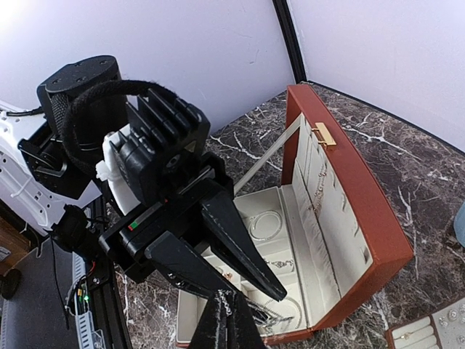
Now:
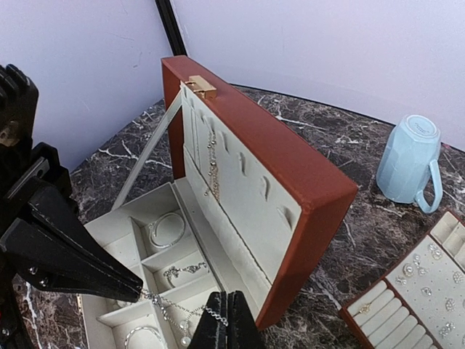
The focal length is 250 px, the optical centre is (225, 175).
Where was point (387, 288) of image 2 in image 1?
[430, 324]
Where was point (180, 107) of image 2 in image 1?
[298, 128]
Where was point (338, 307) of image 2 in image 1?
[386, 328]
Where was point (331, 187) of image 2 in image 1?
[395, 251]
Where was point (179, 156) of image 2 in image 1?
[289, 167]
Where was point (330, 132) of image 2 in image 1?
[425, 164]
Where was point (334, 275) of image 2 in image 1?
[392, 299]
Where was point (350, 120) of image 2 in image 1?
[446, 154]
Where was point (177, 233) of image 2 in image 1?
[273, 231]
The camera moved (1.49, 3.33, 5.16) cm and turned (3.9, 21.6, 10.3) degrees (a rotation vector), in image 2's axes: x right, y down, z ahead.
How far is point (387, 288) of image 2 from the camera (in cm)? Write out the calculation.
In image 1: (430, 324)
Lens distortion: too large to triangulate
Depth ≈ 21.6 cm
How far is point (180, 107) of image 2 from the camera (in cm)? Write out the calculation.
In image 1: (298, 128)
Lens distortion: small
Corrected for the turn = (298, 128) rotated by (-3.9, -21.6, -10.3) degrees = (194, 143)
Shift in y = 143 - 107 = 36 px
Pixels from centre = 143 - 175 = -32 px
Depth = (focal length * move down - pixels from centre * move ahead) / shift = (250 * 3.33 - (-32) * 5.16) / 36 = (832.5 - (-165.12)) / 36 = 997.62 / 36 = 27.7 cm
